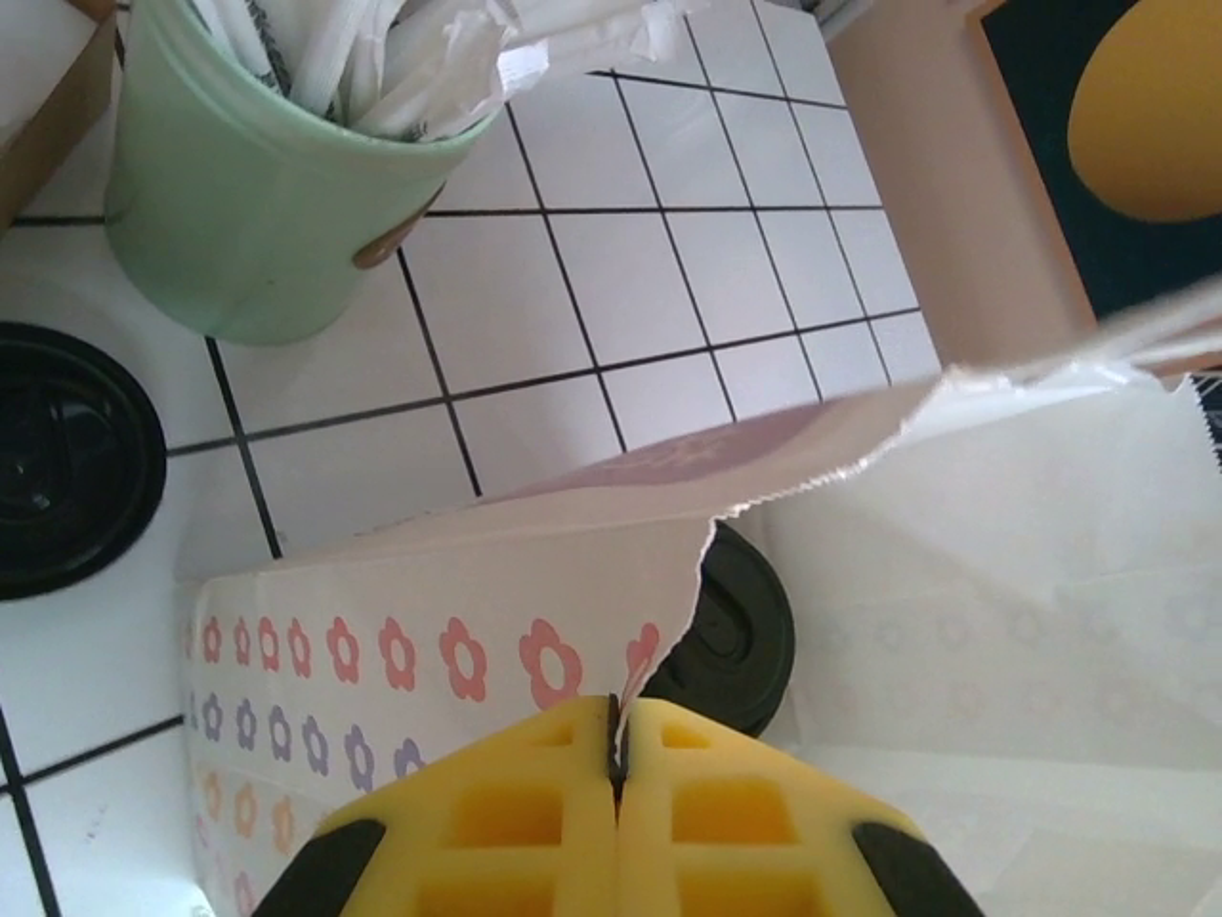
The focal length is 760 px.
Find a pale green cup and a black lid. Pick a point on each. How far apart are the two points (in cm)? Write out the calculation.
Pale green cup: pixel (252, 211), depth ≈ 23.9 cm
Black lid: pixel (83, 444), depth ≈ 26.4 cm
Offset in the image plane ≈ 10.3 cm
Depth offset = 26.4 - 23.9 = 2.5 cm
Distance = √(offset in the image plane² + depth offset²) = √(10.3² + 2.5²) = 10.6 cm
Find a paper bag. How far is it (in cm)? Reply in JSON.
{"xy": [995, 543], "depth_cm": 23.4}
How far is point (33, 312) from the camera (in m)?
0.283
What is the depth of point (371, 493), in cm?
34.5
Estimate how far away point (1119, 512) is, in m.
0.207
